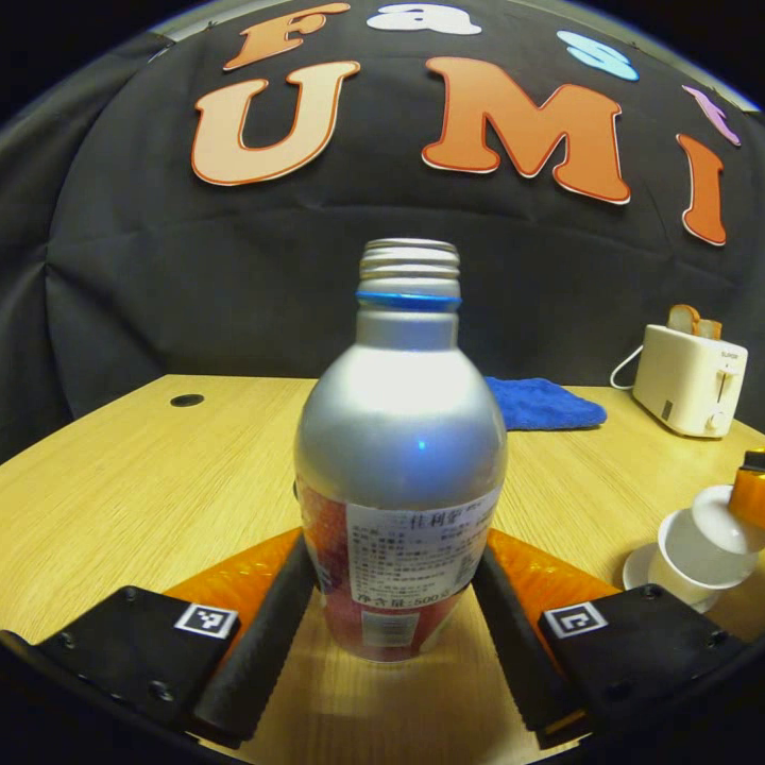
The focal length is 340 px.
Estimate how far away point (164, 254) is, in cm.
44.2
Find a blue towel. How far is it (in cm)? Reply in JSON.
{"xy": [538, 405], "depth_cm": 42.3}
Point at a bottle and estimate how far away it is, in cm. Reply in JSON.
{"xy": [401, 437], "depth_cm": 7.7}
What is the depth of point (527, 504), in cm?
24.6
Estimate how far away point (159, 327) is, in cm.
50.2
